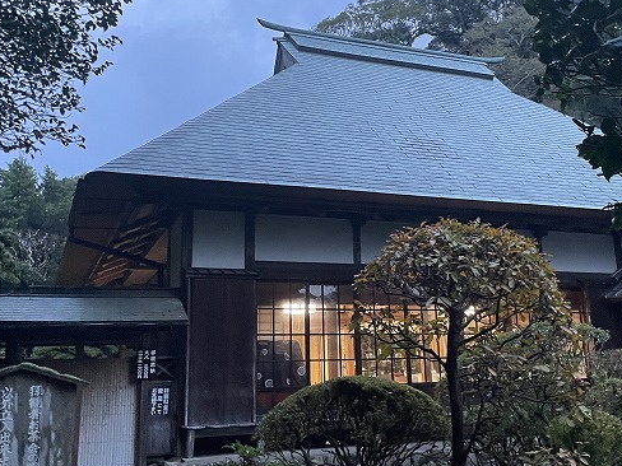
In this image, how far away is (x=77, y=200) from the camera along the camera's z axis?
32.3 ft

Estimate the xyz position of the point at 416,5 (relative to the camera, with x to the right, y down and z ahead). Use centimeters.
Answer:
(503, -1087, 3170)

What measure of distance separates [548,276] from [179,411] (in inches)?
252

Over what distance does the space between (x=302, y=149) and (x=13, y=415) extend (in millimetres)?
7513

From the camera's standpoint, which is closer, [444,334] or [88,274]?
[444,334]

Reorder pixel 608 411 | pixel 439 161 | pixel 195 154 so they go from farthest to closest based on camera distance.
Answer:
pixel 439 161 → pixel 195 154 → pixel 608 411

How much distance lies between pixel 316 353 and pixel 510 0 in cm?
2629

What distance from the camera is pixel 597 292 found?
11.7 m

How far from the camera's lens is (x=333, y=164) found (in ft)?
34.2

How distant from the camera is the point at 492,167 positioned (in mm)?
11764

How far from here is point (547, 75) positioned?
2.16m

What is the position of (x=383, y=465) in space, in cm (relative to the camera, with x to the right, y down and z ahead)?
(47, 150, 440)

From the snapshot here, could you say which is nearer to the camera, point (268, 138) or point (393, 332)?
point (393, 332)

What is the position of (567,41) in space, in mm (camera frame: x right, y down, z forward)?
(811, -606, 2070)

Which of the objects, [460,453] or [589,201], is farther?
[589,201]

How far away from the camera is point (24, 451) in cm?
376

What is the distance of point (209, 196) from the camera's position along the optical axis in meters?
9.56

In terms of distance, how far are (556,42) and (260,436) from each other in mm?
3293

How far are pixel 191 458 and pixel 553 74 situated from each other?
308 inches

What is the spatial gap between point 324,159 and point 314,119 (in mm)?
2011

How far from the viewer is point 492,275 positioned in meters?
3.99

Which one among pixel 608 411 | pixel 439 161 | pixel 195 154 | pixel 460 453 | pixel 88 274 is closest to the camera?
pixel 460 453

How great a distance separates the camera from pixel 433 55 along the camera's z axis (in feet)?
57.8
